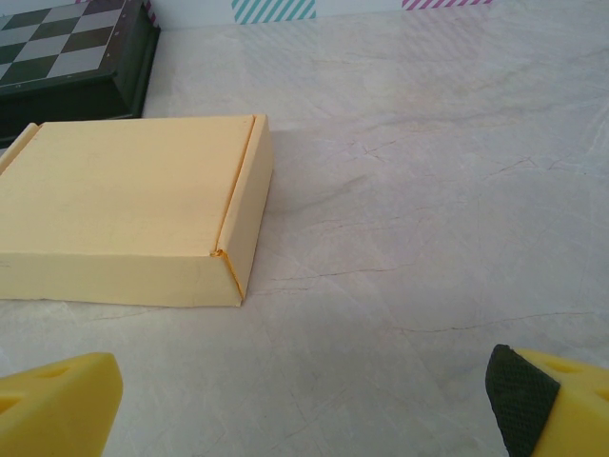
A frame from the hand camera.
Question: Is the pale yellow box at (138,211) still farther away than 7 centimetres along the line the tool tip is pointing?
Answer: Yes.

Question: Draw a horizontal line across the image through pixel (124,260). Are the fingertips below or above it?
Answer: Below.

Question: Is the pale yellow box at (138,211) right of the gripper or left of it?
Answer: Left.

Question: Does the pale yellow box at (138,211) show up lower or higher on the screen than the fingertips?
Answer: Higher.

